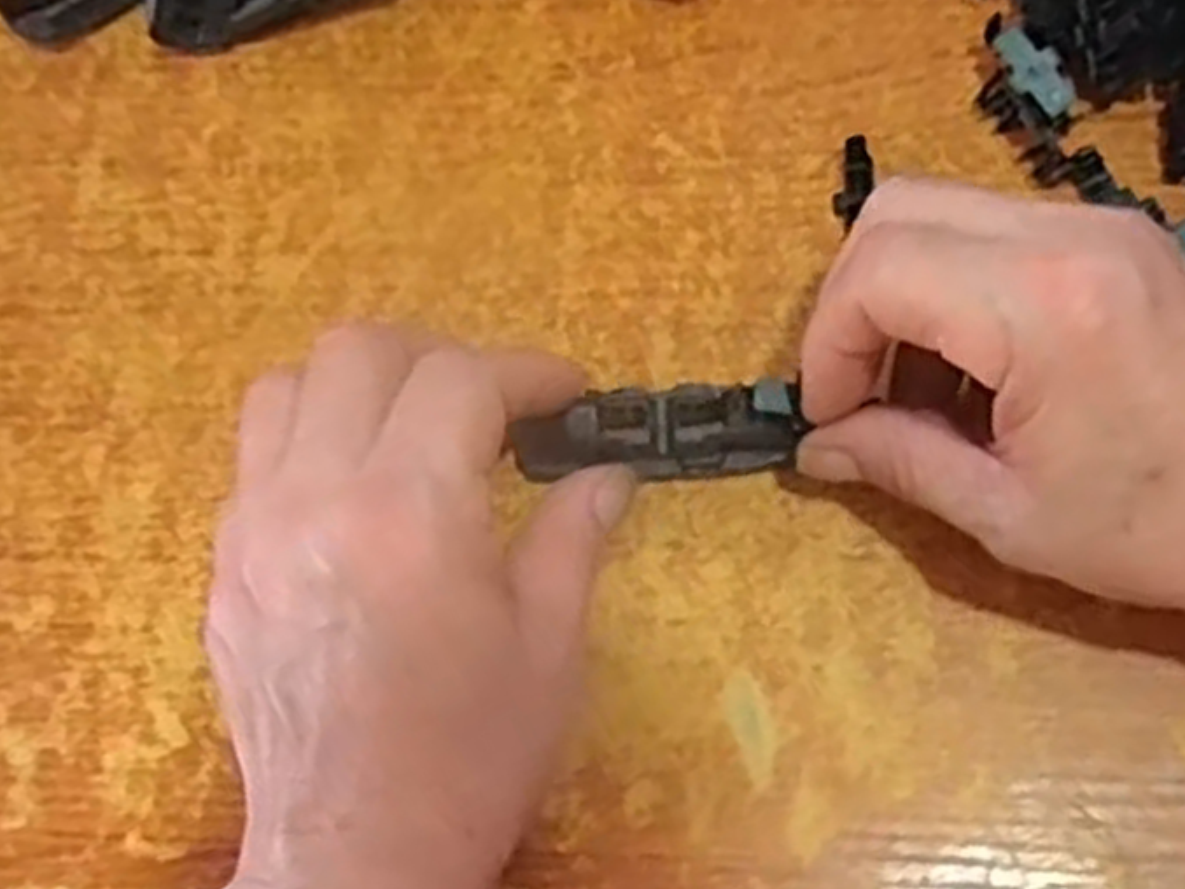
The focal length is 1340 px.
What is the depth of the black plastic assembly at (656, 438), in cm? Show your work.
Opposite edges: (507, 440), (808, 427)
True size ≈ 7.6 cm
Size in the image = √((808 - 507)² + (440 - 427)²) = 301 px
Distance from the camera = focal length · true size / size in the image = 1340 · 7.6 / 301 = 33.8 cm
